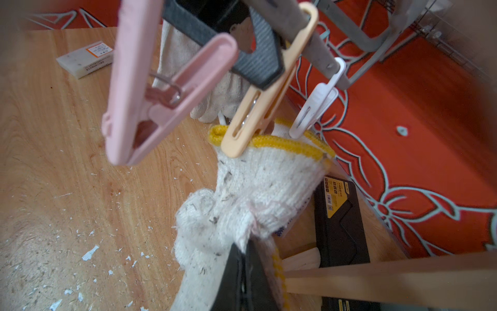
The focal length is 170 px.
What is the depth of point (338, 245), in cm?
30.2
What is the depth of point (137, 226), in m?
0.265
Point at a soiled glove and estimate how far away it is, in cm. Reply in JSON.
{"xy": [232, 223], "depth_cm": 10.8}
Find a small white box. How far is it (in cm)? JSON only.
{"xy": [94, 56], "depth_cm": 37.3}
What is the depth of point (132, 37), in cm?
4.9
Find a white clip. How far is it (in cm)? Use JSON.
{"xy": [323, 95], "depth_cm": 15.3}
